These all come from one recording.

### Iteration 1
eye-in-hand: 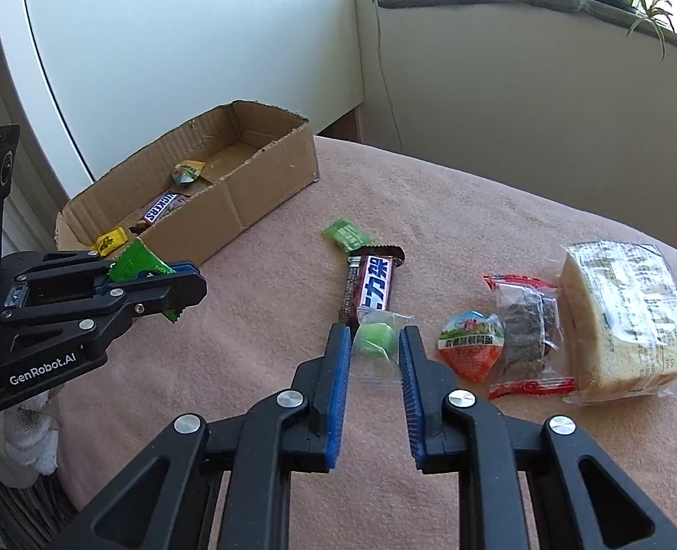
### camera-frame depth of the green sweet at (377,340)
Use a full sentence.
In this image, the depth of the green sweet at (377,340) is roughly 4.8 inches.


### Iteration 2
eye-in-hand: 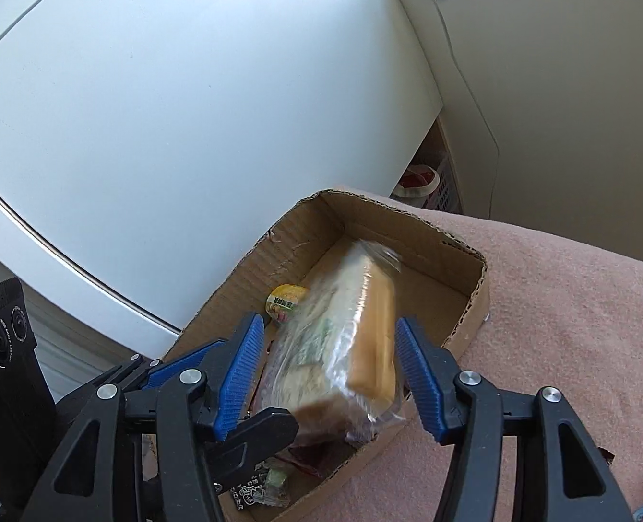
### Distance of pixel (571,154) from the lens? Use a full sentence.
The photo places pixel (571,154) at a depth of 15.2 inches.


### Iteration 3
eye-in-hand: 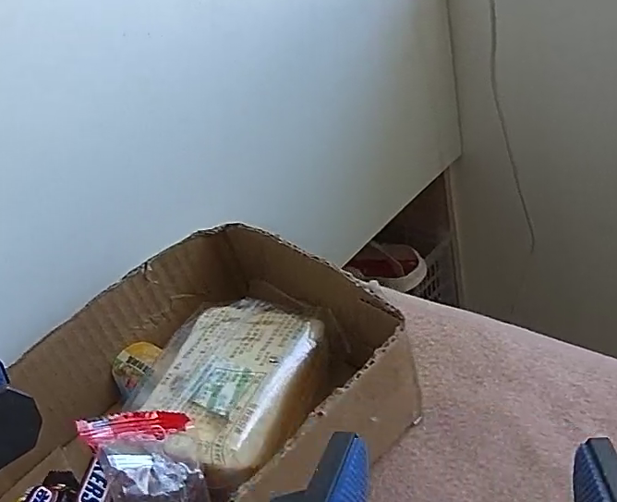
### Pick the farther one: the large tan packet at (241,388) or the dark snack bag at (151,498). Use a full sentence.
Of the large tan packet at (241,388) and the dark snack bag at (151,498), the one with the larger depth is the large tan packet.

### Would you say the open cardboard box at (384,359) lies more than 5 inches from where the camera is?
yes

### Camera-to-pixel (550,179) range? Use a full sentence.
From the viewpoint of this photo, pixel (550,179) is 25.4 inches away.

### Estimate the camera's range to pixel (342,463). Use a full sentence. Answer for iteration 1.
In camera coordinates, pixel (342,463) has a depth of 6.4 inches.

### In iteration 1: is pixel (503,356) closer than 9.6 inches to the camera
yes

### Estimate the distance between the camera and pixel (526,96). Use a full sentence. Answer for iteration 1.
Relative to the camera, pixel (526,96) sits at a depth of 19.5 inches.

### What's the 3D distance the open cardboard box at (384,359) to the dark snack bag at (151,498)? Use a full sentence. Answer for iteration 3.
The Euclidean distance from the open cardboard box at (384,359) to the dark snack bag at (151,498) measures 4.4 inches.

